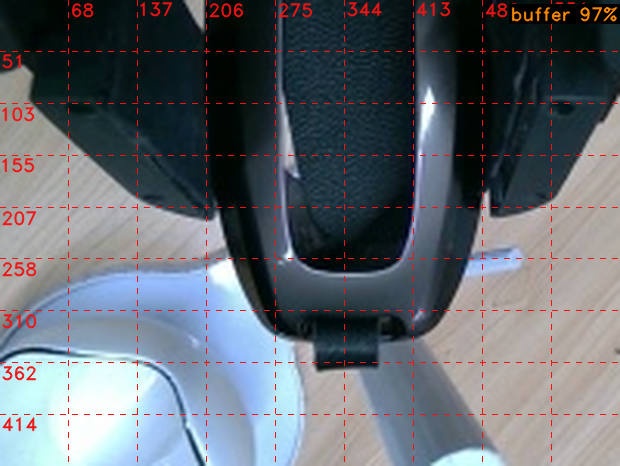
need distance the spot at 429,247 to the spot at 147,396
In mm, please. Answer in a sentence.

The spot at 147,396 lies at a distance from the spot at 429,247 of about 299 mm.

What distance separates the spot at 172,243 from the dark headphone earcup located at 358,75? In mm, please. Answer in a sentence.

The distance of the spot at 172,243 from the dark headphone earcup located at 358,75 is about 291 mm.

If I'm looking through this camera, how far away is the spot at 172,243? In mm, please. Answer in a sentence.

From where the picture was taken, the spot at 172,243 is about 373 mm away.

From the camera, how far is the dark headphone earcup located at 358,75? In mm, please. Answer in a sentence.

The distance from the camera to the dark headphone earcup located at 358,75 comes out to 93 mm.

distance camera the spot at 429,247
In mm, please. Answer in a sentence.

From the lens, the spot at 429,247 is about 98 mm away.

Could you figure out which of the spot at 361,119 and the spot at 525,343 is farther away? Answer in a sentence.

From the camera's viewpoint, the farther of the spot at 361,119 and the spot at 525,343 is the spot at 525,343.

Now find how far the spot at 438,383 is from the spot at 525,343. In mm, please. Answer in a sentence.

The real-world distance between the spot at 525,343 and the spot at 438,383 is approximately 276 mm.

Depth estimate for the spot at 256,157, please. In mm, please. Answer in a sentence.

The spot at 256,157 has a depth from the camera of 98 mm.

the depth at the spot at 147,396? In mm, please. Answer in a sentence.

The distance between the lens and the spot at 147,396 is 368 mm.

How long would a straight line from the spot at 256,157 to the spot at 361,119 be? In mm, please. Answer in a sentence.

The distance of the spot at 256,157 from the spot at 361,119 is about 16 mm.

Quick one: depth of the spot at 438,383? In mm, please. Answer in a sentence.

The range from the camera to the spot at 438,383 is 147 mm.

